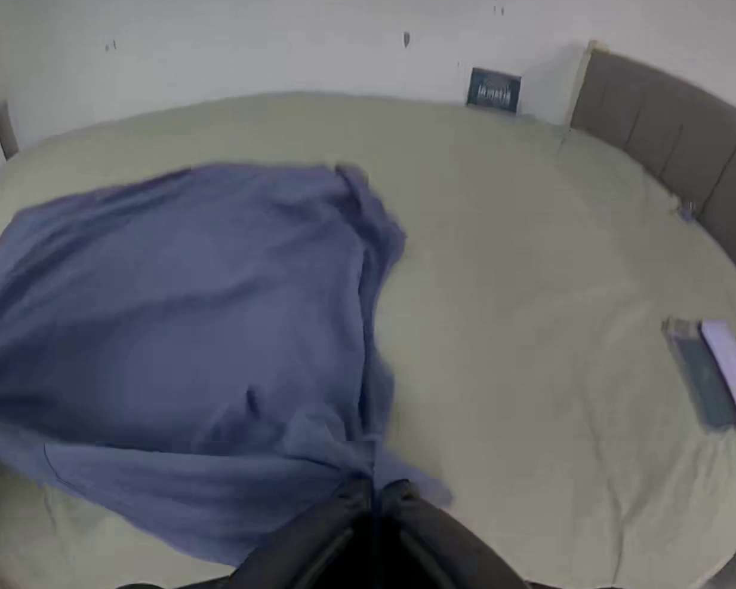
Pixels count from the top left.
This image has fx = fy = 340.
Quick one: depth of pixel (x=126, y=94)? ~85.6 cm
Work out how far pixel (x=151, y=547) is from the camera's viewpoint. ~13.9 cm
Pixel (x=596, y=506): more than 39 cm from the lens or not? no
Is the camera more than 9 cm away from pixel (x=585, y=441)? yes
Can you tell how far pixel (x=493, y=390) is from the camera? ~24.0 cm
